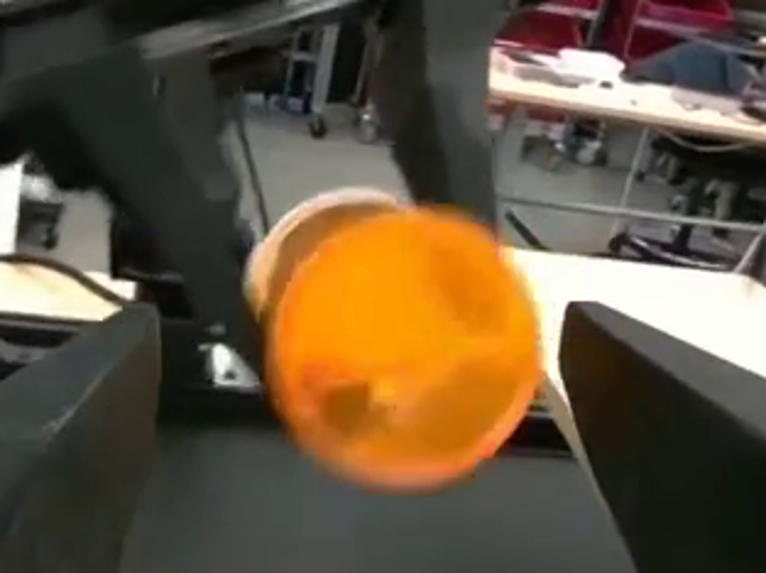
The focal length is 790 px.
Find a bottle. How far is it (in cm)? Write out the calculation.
Position in the image: (400, 348)
Opposite edges: (403, 206), (403, 488)
Span in the image = 488 - 206 = 282 px
Actual span: about 4.1 cm
Distance = focal length * actual span / span in the image = 790 * 4.1 / 282 = 11.5 cm
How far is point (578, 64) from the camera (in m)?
2.646
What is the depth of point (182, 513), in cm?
43.5
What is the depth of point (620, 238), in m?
3.293
